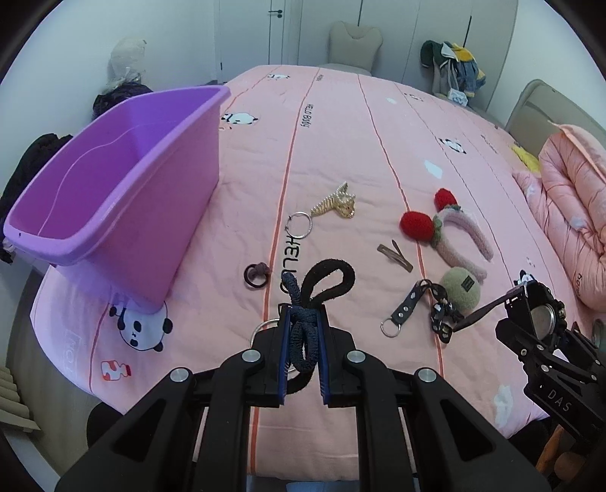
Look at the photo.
Query: Find a green plush ball. Give the pixel, then the depth in millimetres.
Result: [460, 290], 293 mm
Query: Find a keychain strap. Give the pixel, then the depth in millimetres.
Result: [405, 310], 307 mm
Query: Would you say the surface at [400, 344] lies more than 500 mm from where the camera is?
Result: No
Query: Along the viewing direction, how far away is the purple bin @ [114, 197], in millimetres?
Result: 129 mm from the camera.
